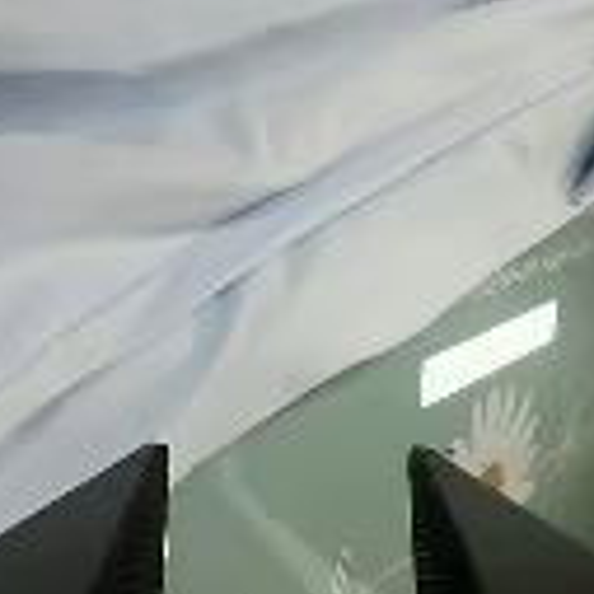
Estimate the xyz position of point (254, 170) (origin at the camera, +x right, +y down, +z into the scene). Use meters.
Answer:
(-0.013, -0.039, 0.348)

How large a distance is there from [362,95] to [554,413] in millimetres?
278

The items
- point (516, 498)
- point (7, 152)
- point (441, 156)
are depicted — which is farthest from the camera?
point (516, 498)

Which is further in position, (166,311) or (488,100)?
(488,100)

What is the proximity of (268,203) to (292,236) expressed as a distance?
0.02 meters

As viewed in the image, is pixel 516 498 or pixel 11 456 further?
pixel 516 498

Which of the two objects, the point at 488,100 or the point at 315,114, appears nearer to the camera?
the point at 315,114

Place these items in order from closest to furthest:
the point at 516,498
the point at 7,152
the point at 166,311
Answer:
the point at 7,152 → the point at 166,311 → the point at 516,498

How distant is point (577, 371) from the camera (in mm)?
625

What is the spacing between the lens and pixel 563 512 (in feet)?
2.12

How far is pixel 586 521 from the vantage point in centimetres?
68.7

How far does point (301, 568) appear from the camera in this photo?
0.41 m

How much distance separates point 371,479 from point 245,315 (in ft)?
0.40

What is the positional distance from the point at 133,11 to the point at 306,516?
0.20 m

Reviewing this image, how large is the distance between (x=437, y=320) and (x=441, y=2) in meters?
0.13

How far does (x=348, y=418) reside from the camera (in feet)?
1.38

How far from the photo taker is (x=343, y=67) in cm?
37.8

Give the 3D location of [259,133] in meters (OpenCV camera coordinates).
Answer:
(-0.011, -0.050, 0.346)

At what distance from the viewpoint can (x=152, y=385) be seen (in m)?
0.33

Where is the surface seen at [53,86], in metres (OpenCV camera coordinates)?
(-0.059, -0.051, 0.275)

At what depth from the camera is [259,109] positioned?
13.53 inches

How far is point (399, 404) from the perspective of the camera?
45.5 centimetres

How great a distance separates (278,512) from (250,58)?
0.16 m
